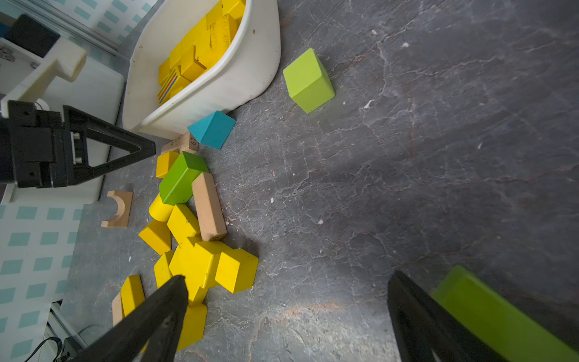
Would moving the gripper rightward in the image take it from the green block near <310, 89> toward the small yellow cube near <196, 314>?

no

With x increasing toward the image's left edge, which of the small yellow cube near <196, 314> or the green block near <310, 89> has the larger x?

the small yellow cube

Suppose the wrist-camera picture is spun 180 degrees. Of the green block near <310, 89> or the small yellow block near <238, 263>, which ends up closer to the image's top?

the small yellow block

